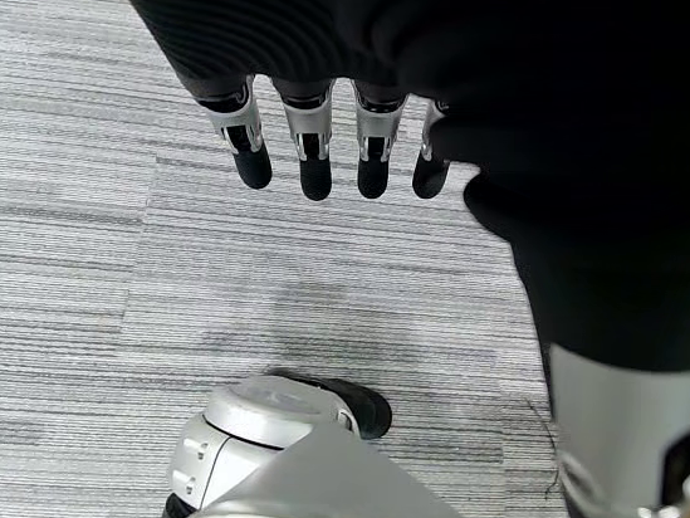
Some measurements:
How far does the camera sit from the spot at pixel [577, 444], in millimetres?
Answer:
79
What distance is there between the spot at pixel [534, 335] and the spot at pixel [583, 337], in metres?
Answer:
0.595
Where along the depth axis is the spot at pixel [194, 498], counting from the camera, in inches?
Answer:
9.5
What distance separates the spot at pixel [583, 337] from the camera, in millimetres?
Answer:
68
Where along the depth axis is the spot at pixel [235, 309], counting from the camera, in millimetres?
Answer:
553
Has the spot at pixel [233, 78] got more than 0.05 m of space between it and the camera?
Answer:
Yes
